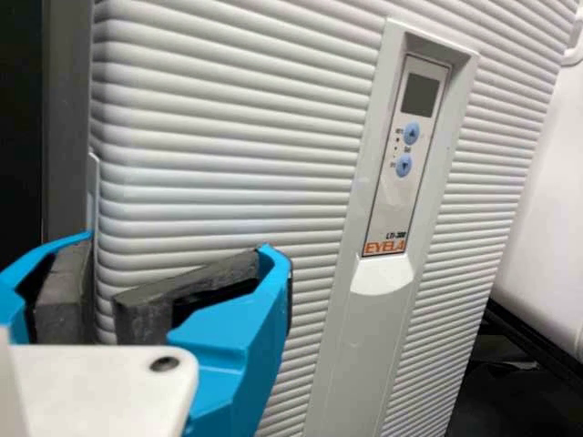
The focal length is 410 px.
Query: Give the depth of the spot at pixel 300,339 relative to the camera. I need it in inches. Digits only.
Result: 9.1
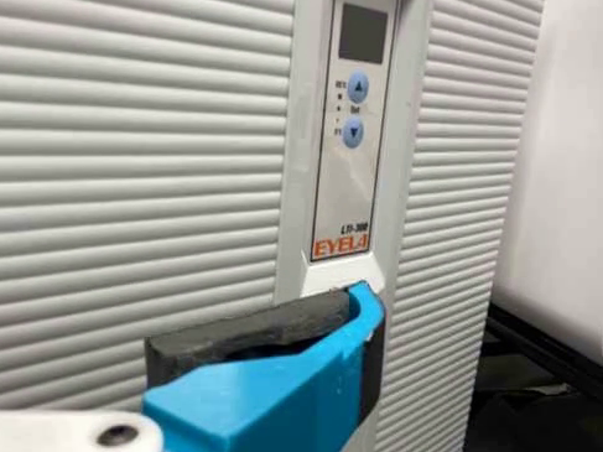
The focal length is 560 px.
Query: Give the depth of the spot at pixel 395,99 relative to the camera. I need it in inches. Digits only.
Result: 9.9
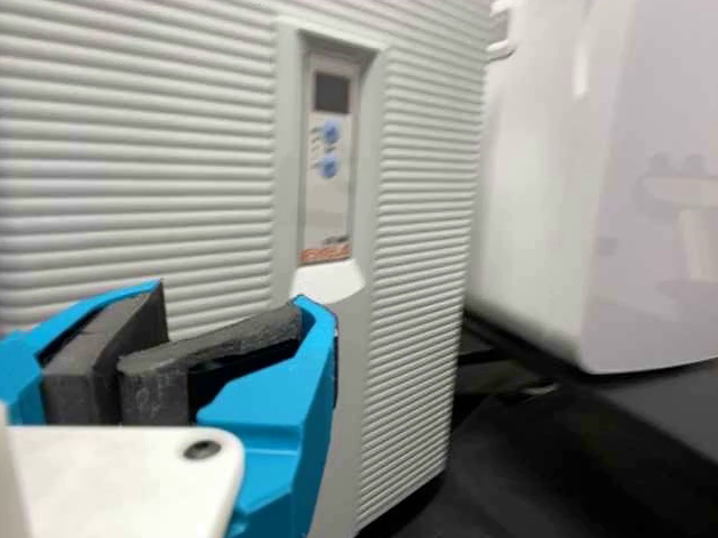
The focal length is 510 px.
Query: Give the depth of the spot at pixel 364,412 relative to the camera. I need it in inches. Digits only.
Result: 13.9
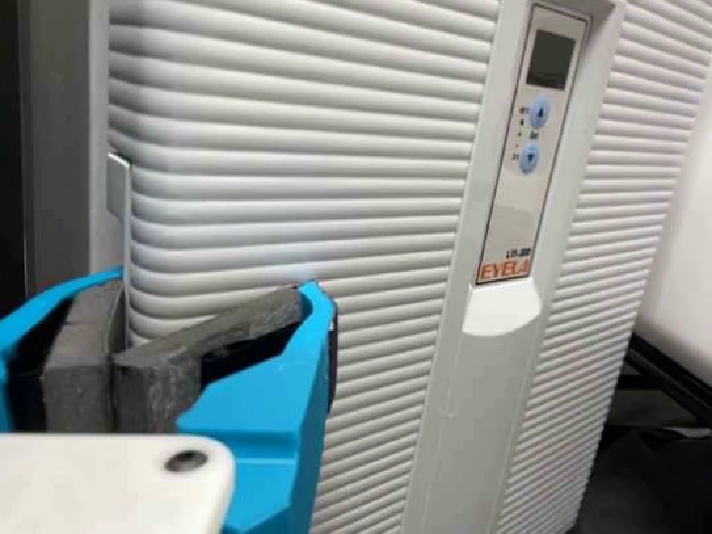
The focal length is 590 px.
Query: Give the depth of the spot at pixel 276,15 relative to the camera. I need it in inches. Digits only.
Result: 6.4
